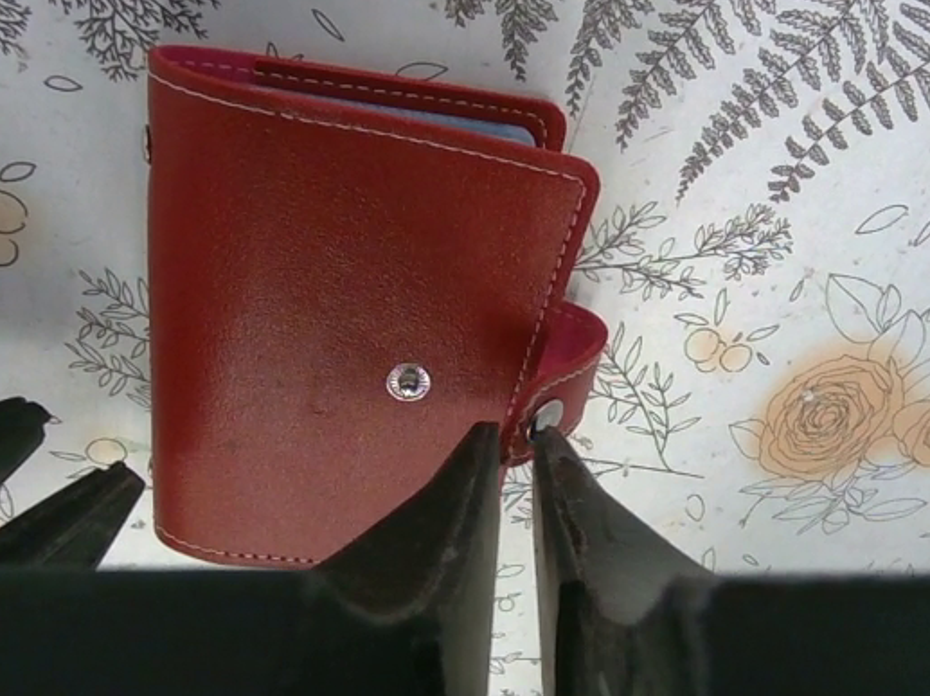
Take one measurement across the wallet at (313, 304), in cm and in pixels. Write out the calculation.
True span ≈ 7.9 cm
Endpoints: (150, 307), (568, 301)
Span in the image = √((568 - 150)² + (307 - 301)²) = 418 px
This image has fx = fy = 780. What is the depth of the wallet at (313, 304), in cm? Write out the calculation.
Distance = focal length · true span / span in the image = 780 · 7.9 / 418 = 14.7 cm
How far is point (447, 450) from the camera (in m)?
0.16
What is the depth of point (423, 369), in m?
0.15
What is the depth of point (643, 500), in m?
0.21
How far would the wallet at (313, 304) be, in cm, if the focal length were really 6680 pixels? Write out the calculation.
Distance = focal length · true span / span in the image = 6680 · 7.9 / 418 = 126.2 cm
